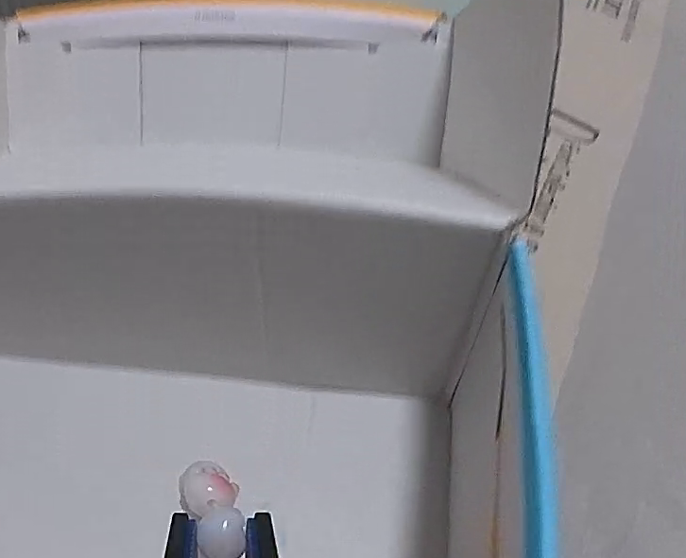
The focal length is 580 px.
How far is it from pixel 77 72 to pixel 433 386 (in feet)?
1.145

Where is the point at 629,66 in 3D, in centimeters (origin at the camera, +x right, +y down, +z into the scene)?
(36.7, -27.7, 63.7)

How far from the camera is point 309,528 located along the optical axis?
0.242 metres

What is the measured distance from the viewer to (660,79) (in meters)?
0.626

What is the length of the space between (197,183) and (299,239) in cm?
4.3

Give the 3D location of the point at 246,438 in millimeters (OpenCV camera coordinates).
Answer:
(-46, 76, 269)

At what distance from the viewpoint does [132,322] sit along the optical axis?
0.260m

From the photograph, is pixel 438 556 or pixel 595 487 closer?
pixel 438 556

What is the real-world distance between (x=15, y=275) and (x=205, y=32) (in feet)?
0.808

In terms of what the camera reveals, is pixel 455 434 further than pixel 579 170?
No

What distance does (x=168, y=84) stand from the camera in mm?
408

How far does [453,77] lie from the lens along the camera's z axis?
0.396m

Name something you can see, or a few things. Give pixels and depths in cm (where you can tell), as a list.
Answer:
- pink bead bracelet [220,519]
- box [172,265]: 23.0 cm

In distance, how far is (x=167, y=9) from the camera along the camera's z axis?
15.35 inches

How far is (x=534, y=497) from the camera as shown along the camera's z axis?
0.470 ft

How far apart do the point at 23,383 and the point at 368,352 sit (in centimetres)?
18.7

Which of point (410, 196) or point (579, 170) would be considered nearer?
point (410, 196)

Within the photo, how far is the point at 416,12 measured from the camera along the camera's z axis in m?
0.400
